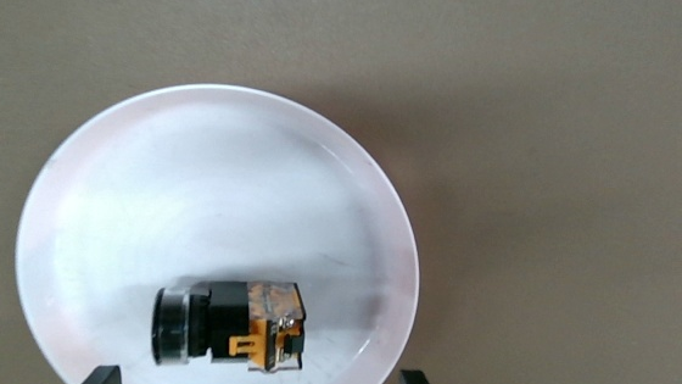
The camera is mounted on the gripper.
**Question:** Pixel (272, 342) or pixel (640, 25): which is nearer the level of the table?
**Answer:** pixel (640, 25)

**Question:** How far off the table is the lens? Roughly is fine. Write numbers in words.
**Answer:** twenty-two centimetres

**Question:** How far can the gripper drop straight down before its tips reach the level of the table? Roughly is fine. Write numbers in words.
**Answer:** eight centimetres

